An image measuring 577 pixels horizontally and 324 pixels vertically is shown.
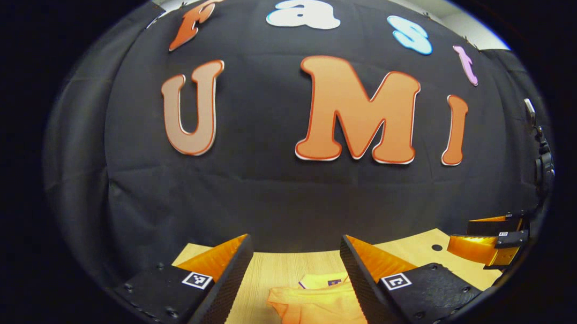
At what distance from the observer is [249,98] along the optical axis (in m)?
0.40

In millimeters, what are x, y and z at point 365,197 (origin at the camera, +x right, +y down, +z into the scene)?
(229, 120, 466)

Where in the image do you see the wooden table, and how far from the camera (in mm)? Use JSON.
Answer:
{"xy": [276, 267], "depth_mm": 460}

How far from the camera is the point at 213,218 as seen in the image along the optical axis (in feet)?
1.67

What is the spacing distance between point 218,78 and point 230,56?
81 millimetres

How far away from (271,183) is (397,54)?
55.0 centimetres

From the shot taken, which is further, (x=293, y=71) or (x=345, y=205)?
(x=345, y=205)

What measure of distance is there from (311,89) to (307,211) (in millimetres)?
379

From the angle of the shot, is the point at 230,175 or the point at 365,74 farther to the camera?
the point at 230,175

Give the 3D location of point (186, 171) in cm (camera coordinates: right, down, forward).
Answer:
(-33.1, 3.3, 48.3)

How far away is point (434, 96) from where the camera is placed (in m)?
0.33

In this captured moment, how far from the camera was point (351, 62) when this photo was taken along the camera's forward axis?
0.34 meters

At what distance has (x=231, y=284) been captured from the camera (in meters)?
0.07

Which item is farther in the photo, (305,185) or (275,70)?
(305,185)

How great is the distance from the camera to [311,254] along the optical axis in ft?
1.73

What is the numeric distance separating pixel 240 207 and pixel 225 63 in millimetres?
476

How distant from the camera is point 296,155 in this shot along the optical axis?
0.43 m

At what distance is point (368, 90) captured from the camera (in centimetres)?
35.9

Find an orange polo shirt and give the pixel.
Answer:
(320, 310)
